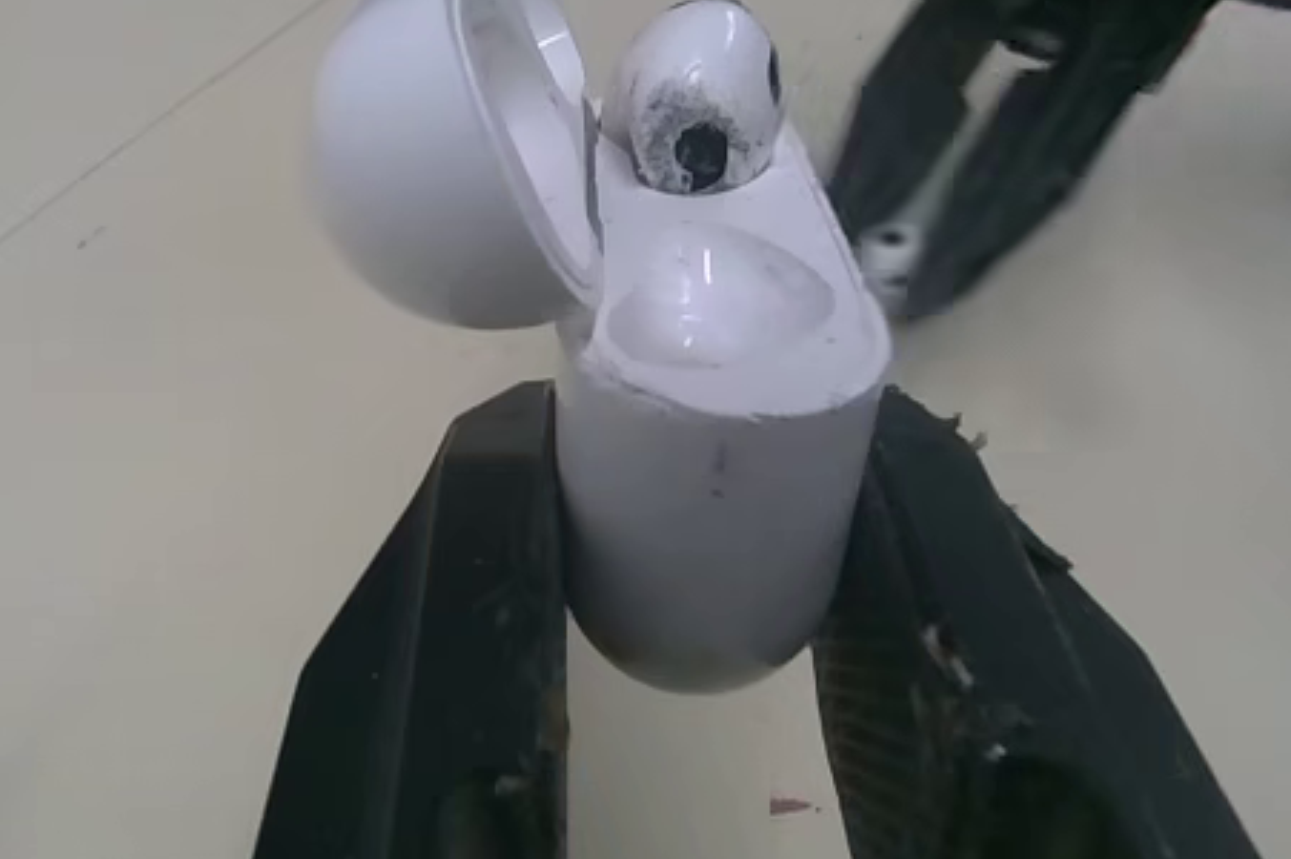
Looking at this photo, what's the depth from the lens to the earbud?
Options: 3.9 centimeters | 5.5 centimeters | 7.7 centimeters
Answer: 7.7 centimeters
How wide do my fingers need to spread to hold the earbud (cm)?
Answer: 1.2 centimeters.
